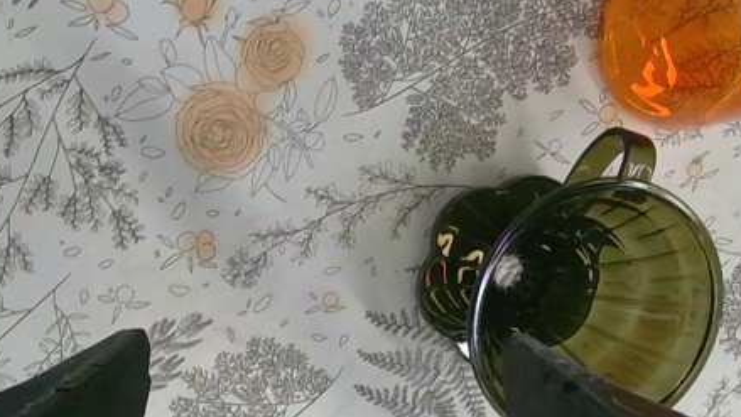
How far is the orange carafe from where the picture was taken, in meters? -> 0.255 m
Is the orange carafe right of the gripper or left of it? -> right
